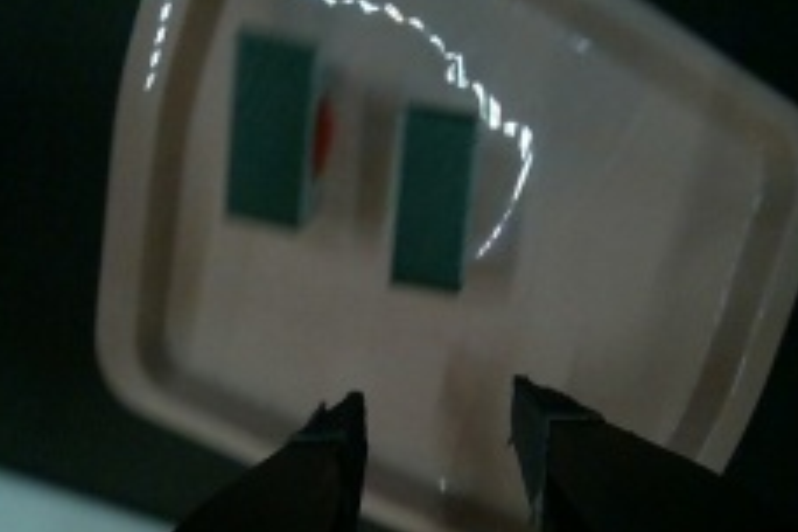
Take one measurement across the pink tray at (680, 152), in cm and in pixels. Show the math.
True size ≈ 24.7 cm
Edges: (119, 92), (775, 346)
Size in pixels = √((775 - 119)² + (346 - 92)²) = 703 px
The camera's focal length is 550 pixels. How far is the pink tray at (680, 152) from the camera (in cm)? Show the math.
Depth = focal length × true size / size in pixels = 550 × 24.7 / 703 = 19.3 cm
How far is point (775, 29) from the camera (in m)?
0.185
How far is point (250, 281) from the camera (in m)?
0.198
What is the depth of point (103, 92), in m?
0.181
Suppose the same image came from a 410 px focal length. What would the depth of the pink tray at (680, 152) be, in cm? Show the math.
Depth = focal length × true size / size in pixels = 410 × 24.7 / 703 = 14.4 cm
